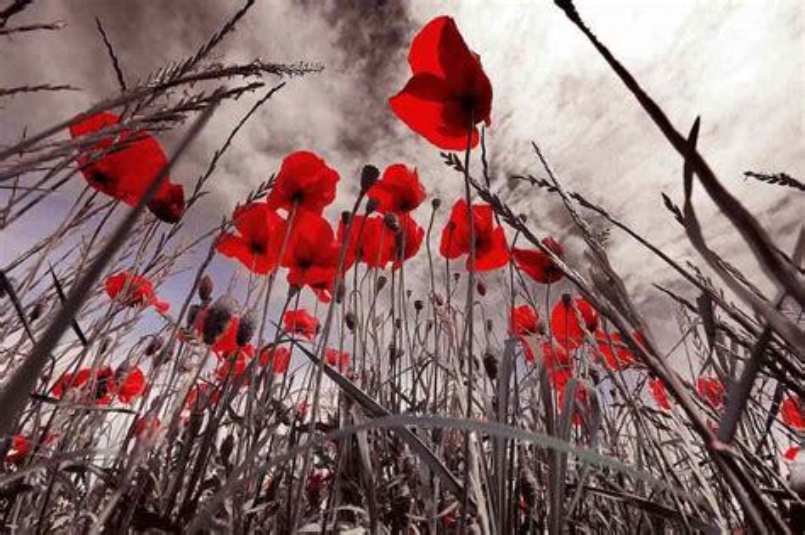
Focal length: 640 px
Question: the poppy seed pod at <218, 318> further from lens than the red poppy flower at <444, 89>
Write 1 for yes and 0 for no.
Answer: 0

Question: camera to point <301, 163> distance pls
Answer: 42 centimeters

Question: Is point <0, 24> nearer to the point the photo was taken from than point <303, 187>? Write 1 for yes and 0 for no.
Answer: 1

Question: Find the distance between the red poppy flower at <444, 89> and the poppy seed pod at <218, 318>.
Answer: 15 centimeters

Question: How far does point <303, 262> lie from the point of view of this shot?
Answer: 43 centimeters

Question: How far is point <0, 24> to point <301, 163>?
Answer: 26 centimeters

